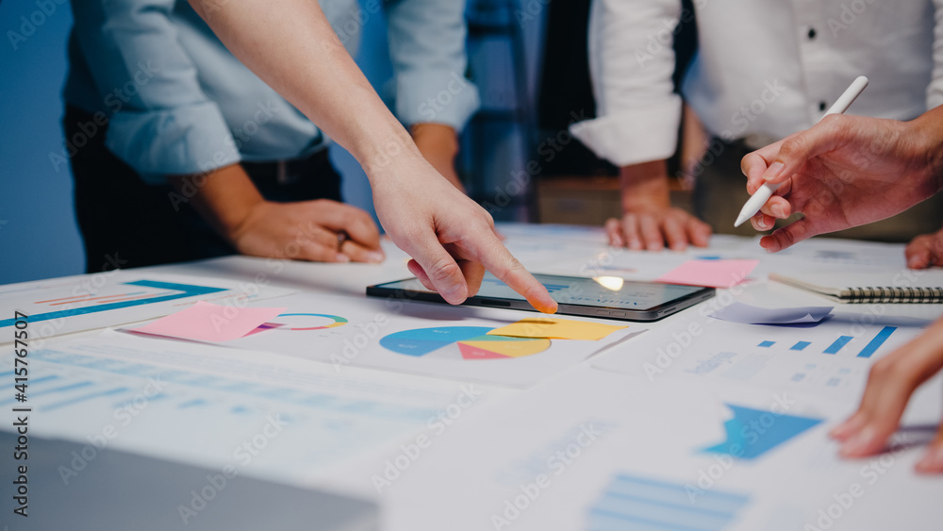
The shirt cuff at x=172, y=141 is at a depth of 84.5 centimetres.
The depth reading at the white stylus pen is 56.0 centimetres.
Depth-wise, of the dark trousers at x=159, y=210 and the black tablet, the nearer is the black tablet.
